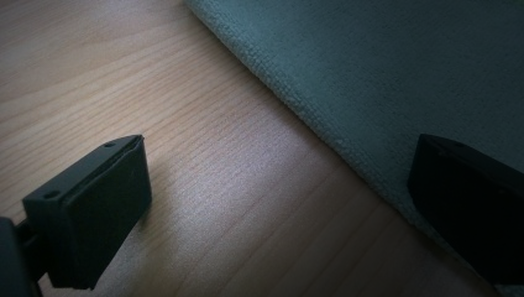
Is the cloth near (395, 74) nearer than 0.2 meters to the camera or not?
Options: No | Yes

Yes

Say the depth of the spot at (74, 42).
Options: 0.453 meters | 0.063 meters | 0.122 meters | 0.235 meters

0.122 meters

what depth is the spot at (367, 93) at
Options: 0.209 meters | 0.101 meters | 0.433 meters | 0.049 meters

0.101 meters

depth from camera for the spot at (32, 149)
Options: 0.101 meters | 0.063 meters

0.101 meters

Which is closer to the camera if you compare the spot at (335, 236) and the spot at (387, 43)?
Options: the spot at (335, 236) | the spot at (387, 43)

the spot at (335, 236)

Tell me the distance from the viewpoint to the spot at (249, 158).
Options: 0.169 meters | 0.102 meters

0.102 meters

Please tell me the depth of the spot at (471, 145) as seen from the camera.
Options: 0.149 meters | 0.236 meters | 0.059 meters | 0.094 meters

0.094 meters

